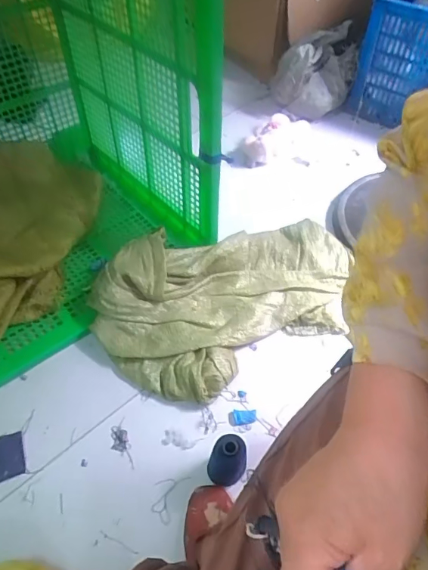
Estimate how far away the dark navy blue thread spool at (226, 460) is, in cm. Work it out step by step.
Edge pixels: (226, 434), (226, 487)
True span: about 8.7 cm
Span in the image = 487 - 434 = 53 px
Focal length: about 440 px
Distance = focal length * true span / span in the image = 440 * 8.7 / 53 = 72.2 cm
